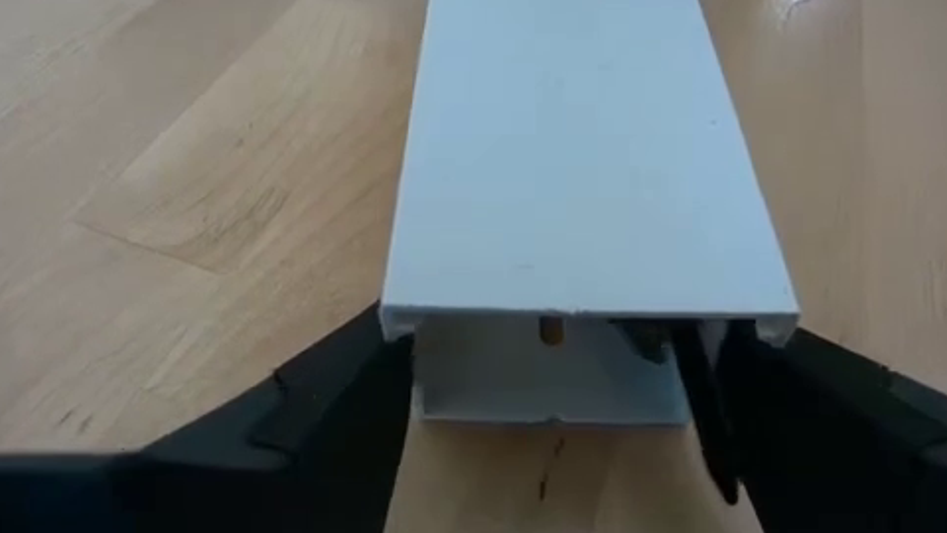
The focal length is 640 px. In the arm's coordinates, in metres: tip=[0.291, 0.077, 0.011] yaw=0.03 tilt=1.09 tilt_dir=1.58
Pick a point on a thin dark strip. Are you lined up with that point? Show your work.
Thin dark strip: at (701, 425)
Where the gripper would land if lowered straight down: (566, 322)
Gap right in the picture ~ 0.020 m
Gap up in the picture ~ -0.018 m
Picture right, in the arm's axes = (cos(yaw), sin(yaw)) = (cos(0.03), sin(0.03)) = (1.000, 0.030)
Picture up, in the arm's axes = (-sin(yaw), cos(yaw)) = (-0.030, 1.000)
Move = gap right * picture right + gap up * picture up = 0.020 * (1.000, 0.030) + (-0.018) * (-0.030, 1.000) = (0.021, -0.017) m
Goal = tip + move = (0.291, 0.077) + (0.021, -0.017) = (0.312, 0.060) m
Distance to move = sqrt(0.021**2 + (-0.017)**2) = 0.027 m
Lined up (within 0.02 m)? 0.027 >= 0.02, so no
